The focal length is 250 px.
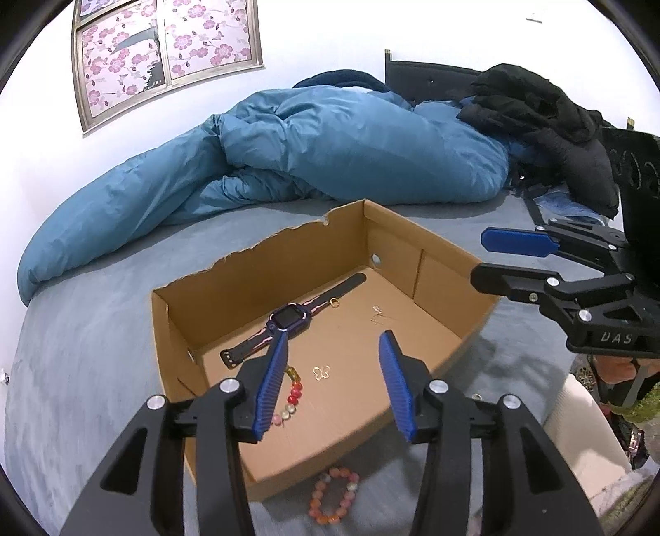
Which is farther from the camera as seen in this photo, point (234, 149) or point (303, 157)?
point (234, 149)

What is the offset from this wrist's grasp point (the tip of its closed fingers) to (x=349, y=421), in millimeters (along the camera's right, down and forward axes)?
(20, 114, 101)

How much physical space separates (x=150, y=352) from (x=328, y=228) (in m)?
0.316

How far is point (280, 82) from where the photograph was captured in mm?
1432

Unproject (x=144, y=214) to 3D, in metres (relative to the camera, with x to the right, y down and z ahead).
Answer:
(-0.451, -0.153, 0.483)

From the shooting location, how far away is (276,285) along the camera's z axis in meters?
0.325

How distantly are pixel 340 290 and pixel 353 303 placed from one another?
29 millimetres

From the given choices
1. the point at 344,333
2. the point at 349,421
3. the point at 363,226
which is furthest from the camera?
the point at 363,226

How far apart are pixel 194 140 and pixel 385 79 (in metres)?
1.338

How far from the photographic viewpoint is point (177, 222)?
0.576m

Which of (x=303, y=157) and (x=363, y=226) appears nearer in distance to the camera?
(x=363, y=226)

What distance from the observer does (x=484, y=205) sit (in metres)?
0.546

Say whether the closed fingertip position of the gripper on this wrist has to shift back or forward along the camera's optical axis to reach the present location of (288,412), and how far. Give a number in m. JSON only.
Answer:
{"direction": "forward", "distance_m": 0.104}

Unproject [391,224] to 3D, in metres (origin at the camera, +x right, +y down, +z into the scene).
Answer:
(0.079, -0.067, 0.313)

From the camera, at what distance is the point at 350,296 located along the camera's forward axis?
14.07 inches

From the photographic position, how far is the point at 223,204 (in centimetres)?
58.9

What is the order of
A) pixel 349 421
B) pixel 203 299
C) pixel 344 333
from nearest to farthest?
pixel 349 421, pixel 203 299, pixel 344 333

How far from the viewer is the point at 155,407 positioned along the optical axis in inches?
2.38

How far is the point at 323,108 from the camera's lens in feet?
1.407

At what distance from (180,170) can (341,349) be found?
1.788 ft

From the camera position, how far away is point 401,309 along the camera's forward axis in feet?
1.106

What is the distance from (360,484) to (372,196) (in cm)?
50.2

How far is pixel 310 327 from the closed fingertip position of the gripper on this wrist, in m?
0.194

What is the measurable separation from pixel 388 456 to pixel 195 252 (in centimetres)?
50.0

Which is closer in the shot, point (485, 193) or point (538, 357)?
point (538, 357)

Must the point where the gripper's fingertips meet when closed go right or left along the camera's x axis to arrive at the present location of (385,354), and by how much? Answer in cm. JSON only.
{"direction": "right", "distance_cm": 2.5}

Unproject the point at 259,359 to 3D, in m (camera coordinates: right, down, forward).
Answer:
(-0.029, 0.033, 0.096)
